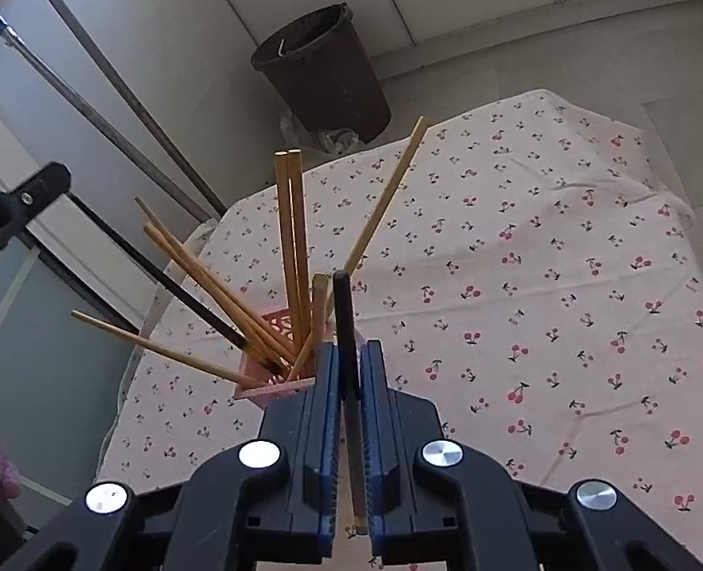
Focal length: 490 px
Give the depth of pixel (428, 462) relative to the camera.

81mm

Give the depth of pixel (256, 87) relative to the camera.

1194mm

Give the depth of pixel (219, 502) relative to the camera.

71mm

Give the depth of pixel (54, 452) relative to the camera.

476mm

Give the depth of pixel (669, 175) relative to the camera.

686mm

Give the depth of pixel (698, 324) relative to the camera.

302mm

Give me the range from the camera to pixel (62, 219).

542mm

